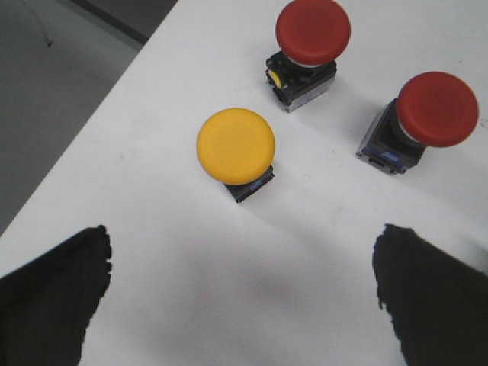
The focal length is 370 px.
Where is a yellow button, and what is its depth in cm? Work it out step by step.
Position in the image: (236, 139)
Endpoints: (197, 146), (274, 146)
Apparent size = 274 - 197 = 77 px
True size ~ 3.7 cm
Distance from the camera = focal length * true size / apparent size = 370 * 3.7 / 77 = 17.8 cm
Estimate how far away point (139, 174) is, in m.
0.252
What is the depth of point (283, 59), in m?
0.221
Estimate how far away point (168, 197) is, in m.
0.248
